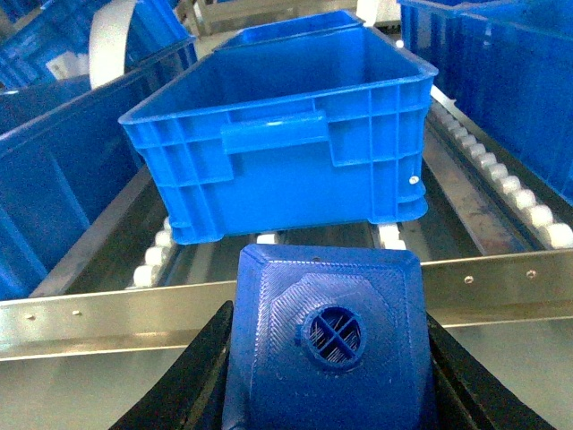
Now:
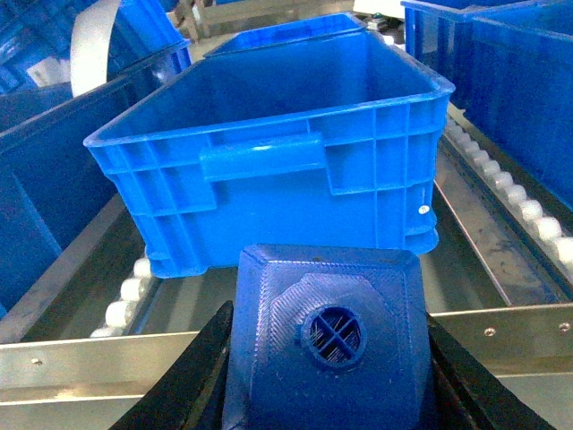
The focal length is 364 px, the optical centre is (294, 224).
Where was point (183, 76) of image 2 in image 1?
[196, 67]
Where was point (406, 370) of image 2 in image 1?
on the gripper
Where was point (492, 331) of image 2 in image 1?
[471, 279]
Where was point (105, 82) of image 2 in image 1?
[122, 74]
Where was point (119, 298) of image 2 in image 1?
[144, 263]
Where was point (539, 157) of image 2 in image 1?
[518, 138]
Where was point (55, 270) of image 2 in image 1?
[85, 239]
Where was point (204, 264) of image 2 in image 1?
[221, 231]
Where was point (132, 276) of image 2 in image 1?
[154, 245]
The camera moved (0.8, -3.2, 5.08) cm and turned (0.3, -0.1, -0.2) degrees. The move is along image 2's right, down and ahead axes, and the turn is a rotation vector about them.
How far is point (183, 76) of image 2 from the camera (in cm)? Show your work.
Match in image 1: (196, 67)
Lens distortion: small
Corrected for the turn = (196, 67) rotated by (-0.3, 0.1, 0.2) degrees = (197, 69)
Parallax in x = 197 - 183 = 14 px
Pixels from centre = 197 - 294 = -97 px
Depth = (focal length * move right - pixels from centre * move ahead) / parallax = (364 * 0.8 - (-97) * 5.08) / 14 = (291.2 - (-492.76)) / 14 = 783.96 / 14 = 56.0 cm
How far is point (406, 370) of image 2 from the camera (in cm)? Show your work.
Match in image 1: it moves with the camera, so can't triangulate
Estimated depth ≈ 7.0 cm
